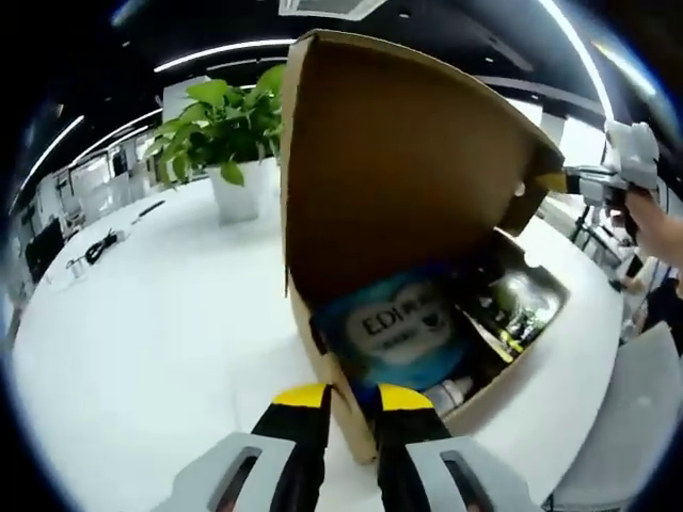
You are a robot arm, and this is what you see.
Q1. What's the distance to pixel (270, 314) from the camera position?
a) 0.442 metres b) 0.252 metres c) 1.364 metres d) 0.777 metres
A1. b

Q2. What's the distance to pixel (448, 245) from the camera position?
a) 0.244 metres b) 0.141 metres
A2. a

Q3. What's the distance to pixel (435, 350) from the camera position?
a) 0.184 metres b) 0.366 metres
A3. a

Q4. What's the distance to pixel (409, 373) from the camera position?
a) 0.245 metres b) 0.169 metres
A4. b

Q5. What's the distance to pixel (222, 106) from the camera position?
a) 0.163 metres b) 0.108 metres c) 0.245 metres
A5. c

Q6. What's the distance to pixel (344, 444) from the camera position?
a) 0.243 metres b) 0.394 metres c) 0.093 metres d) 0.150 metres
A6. d

